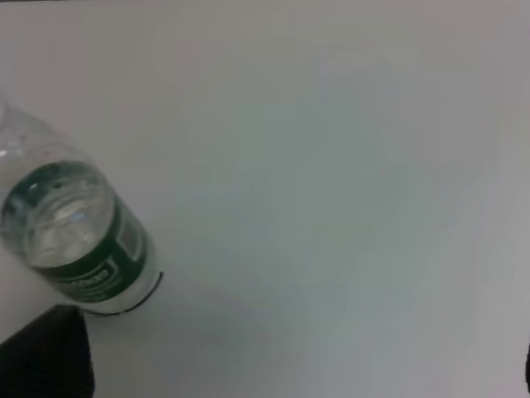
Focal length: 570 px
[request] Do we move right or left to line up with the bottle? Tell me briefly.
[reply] The lateral correction needed for the bottle is to the left.
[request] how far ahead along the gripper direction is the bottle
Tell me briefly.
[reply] Measured along the approach axis, the fingertips are short of the bottle by 14.2cm.
